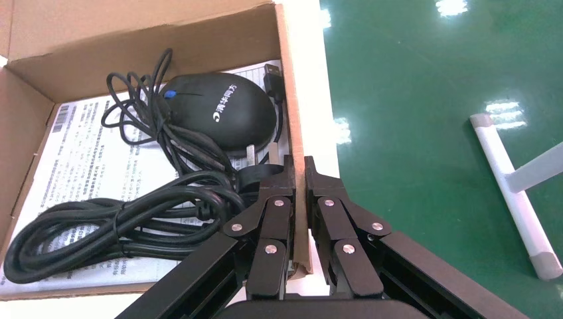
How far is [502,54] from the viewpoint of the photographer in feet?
3.377

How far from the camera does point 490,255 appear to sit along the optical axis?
0.793 meters

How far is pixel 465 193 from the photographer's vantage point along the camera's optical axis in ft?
2.851

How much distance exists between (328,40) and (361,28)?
14.3cm

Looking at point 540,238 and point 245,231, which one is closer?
point 245,231

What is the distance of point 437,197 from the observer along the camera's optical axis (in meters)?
0.876

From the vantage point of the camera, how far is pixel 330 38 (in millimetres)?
1146

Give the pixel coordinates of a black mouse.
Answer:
(219, 110)

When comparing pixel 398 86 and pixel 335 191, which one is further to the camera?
pixel 398 86

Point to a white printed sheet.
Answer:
[85, 166]

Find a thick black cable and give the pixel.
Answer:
(127, 222)

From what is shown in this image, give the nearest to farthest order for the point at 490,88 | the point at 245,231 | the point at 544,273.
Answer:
1. the point at 245,231
2. the point at 544,273
3. the point at 490,88

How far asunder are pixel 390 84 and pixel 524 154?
47.0 cm

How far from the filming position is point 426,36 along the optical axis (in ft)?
3.598

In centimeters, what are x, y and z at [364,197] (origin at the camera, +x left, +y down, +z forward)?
(-25.4, 10.9, 90.4)

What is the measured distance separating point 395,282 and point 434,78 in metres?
1.116

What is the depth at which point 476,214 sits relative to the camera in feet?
2.760

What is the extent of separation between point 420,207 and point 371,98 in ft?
1.356

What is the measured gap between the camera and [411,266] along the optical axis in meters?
0.084

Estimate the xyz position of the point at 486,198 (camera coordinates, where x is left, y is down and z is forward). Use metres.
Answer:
(-0.605, 0.106, 0.855)
